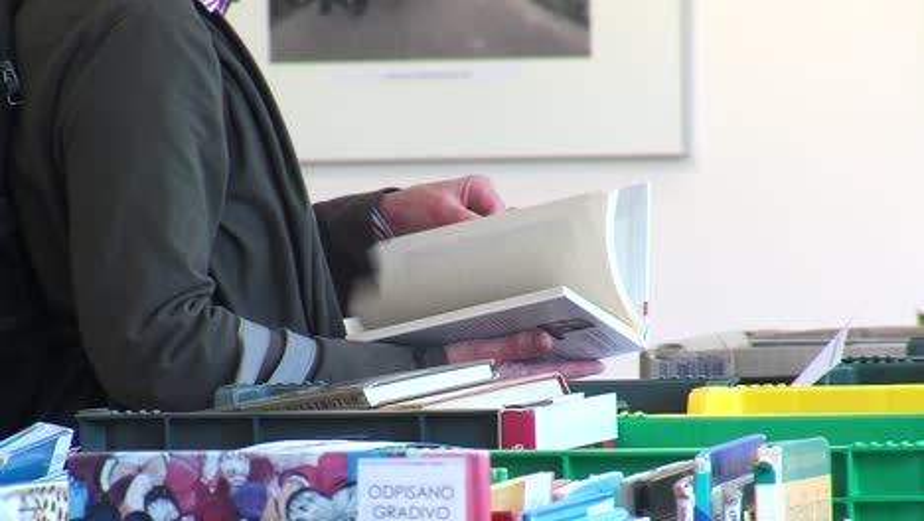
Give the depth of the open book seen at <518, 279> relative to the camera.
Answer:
214 centimeters.
